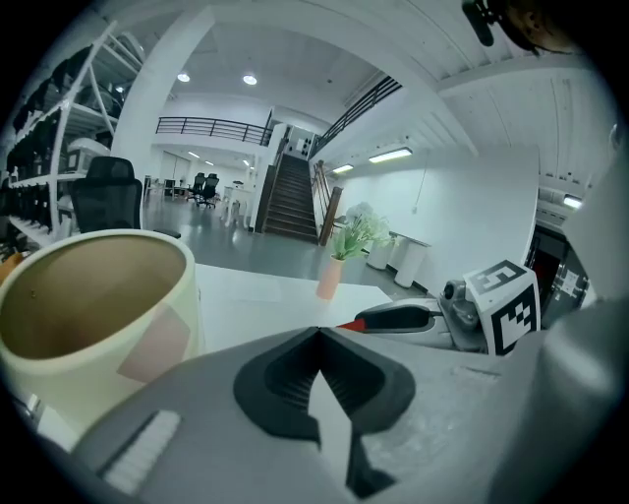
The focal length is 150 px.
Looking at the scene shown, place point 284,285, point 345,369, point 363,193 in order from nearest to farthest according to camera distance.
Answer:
point 345,369, point 284,285, point 363,193

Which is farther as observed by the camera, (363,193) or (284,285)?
(363,193)

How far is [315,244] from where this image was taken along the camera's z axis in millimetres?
3199

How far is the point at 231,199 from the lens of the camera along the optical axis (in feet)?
7.838

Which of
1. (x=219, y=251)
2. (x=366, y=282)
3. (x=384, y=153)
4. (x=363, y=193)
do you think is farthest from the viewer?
(x=363, y=193)

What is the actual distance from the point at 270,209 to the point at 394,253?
274.5cm

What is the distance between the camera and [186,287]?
0.075 meters

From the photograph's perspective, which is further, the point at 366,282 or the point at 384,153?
the point at 384,153

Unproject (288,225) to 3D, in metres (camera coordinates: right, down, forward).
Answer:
(-0.601, -0.607, 3.126)

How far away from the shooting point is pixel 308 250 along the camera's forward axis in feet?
8.714

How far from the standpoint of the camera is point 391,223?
114.01 inches

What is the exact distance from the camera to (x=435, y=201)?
2.031 meters

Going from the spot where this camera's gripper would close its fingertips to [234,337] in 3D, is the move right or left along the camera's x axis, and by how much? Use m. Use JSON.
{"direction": "left", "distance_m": 0.156}

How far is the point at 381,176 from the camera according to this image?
323.6 centimetres

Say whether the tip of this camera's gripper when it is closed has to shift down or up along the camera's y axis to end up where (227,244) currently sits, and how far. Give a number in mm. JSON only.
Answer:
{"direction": "up", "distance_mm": 189}

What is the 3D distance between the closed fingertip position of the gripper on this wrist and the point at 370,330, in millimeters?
64

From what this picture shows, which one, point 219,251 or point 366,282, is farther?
point 366,282

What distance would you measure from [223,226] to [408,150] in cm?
366.1

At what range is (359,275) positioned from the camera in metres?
2.250

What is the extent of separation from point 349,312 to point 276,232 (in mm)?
2764

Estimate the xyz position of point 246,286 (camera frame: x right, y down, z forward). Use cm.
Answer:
(-19.3, 9.0, 38.0)

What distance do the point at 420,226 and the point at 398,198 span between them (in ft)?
2.783

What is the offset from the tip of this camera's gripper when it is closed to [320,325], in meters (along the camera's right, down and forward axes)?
(0.003, 0.113, 0.216)

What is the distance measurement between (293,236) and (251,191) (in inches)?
48.66

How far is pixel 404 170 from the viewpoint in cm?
263.6

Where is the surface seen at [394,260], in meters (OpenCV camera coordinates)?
(1.526, 0.123, 2.698)

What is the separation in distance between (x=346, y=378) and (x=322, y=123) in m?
6.669
